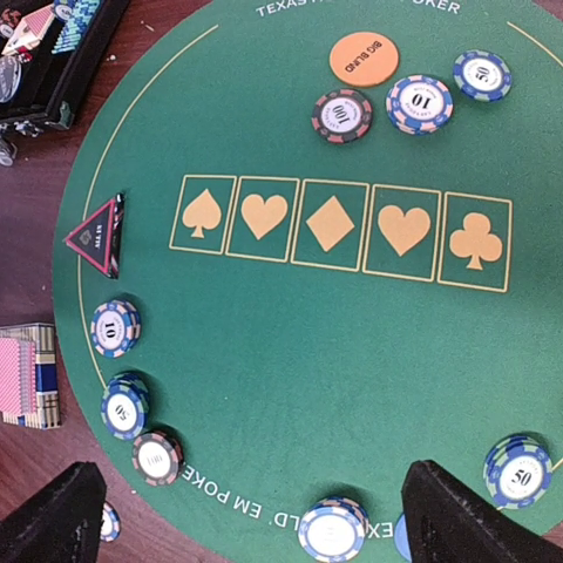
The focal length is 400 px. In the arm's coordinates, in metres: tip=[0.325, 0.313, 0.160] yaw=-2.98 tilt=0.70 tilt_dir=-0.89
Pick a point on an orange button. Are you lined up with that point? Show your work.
Orange button: pixel (363, 59)
Where the gripper would land if lowered straight down: (347, 409)
Gap right in the picture ≈ 0.034 m
Gap up in the picture ≈ 0.231 m
Picture right, in the arm's axes = (cos(yaw), sin(yaw)) = (cos(-2.98), sin(-2.98)) = (-0.987, -0.161)
Picture up, in the arm's axes = (-sin(yaw), cos(yaw)) = (0.161, -0.987)
Move = gap right * picture right + gap up * picture up = 0.034 * (-0.987, -0.161) + 0.231 * (0.161, -0.987) = (0.004, -0.233) m
Goal = tip + move = (0.325, 0.313) + (0.004, -0.233) = (0.329, 0.080) m
Length of the move = sqrt(0.004^2 + (-0.233)^2) = 0.233 m
Lined up (within 0.02 m)? 0.233 >= 0.02, so no
